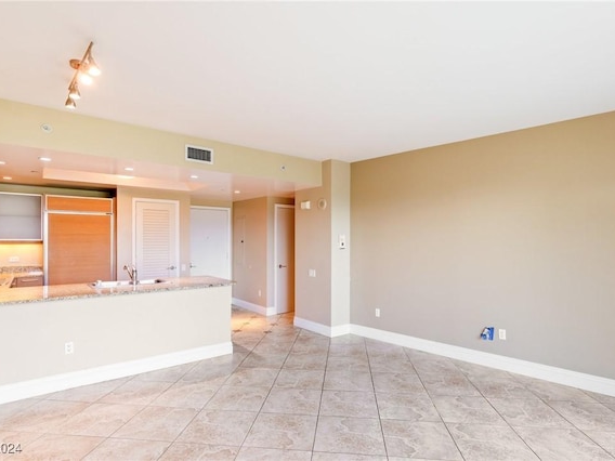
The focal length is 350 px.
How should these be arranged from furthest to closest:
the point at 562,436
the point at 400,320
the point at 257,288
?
the point at 257,288, the point at 400,320, the point at 562,436

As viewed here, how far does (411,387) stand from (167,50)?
3474mm

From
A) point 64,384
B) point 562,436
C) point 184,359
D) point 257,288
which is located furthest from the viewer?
point 257,288

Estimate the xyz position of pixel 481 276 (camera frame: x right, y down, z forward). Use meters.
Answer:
(2.02, 0.53, 4.08)

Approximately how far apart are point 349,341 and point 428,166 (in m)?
2.62

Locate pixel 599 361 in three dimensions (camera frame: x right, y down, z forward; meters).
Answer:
(2.74, 1.24, 3.31)

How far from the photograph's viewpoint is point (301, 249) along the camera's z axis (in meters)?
5.66

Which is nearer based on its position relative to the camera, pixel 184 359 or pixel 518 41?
pixel 518 41

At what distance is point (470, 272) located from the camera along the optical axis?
417 cm

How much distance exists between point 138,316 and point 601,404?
446 cm

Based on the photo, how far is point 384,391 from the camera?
332 cm

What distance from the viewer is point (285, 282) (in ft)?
22.4

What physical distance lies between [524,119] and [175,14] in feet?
10.7

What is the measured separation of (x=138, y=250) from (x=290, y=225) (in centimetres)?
274

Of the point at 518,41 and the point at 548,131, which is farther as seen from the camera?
the point at 548,131

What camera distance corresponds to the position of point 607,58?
2305mm

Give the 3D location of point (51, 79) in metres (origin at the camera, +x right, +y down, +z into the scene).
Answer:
(-1.89, -1.11, 2.58)

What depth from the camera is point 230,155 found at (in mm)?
4329

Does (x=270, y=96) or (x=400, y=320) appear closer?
(x=270, y=96)

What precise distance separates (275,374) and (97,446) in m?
1.70

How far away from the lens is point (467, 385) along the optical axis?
136 inches

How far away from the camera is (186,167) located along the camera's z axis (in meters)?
3.99

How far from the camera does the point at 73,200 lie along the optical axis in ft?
16.9
